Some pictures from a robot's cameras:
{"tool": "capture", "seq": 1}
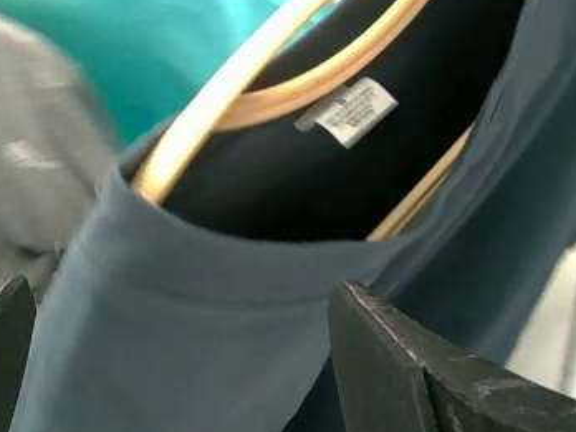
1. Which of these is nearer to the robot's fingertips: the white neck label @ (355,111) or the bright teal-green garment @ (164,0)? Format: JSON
{"answer": "white neck label"}
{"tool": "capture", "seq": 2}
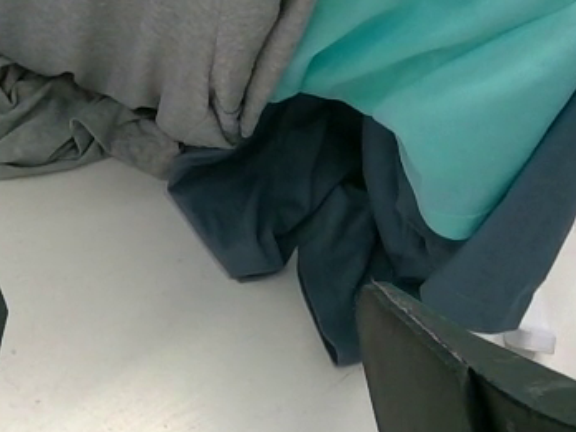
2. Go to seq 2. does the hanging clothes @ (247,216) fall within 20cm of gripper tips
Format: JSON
{"answer": false}
